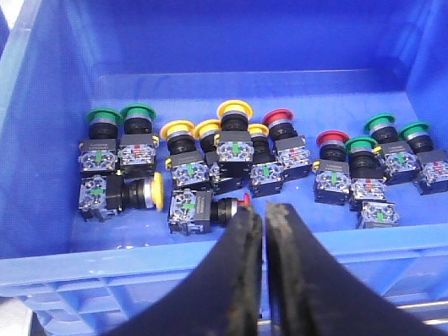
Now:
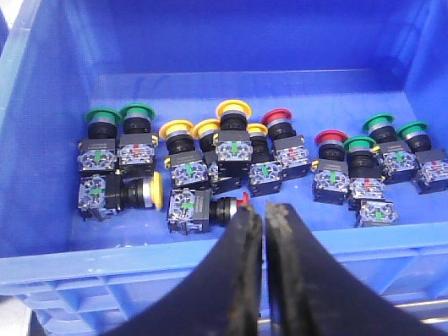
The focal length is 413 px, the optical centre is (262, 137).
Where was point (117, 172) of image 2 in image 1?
[118, 172]
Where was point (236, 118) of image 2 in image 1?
[237, 118]
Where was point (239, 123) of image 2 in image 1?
[240, 124]
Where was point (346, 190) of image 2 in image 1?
[348, 191]
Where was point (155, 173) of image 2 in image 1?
[156, 173]
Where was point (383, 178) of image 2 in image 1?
[384, 178]
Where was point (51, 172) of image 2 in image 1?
[52, 172]
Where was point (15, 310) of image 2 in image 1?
[16, 311]
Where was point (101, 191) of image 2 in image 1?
[101, 192]
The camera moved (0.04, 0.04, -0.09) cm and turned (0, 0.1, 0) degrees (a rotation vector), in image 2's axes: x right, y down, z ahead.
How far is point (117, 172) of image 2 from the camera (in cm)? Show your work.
Same point in image 1: (118, 172)
Lens distortion: small
Corrected for the turn = (118, 172) rotated by (0, -0.1, 0) degrees = (117, 172)
Disparity in x = 117 - 117 = 0 px, too small to triangulate
Depth ≈ 41.4 cm
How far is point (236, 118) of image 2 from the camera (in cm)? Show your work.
Same point in image 1: (237, 118)
Lens distortion: small
Corrected for the turn = (237, 118) rotated by (0, -0.1, 0) degrees = (236, 118)
Disparity in x = 236 - 236 = 0 px, too small to triangulate
Depth ≈ 43.4 cm
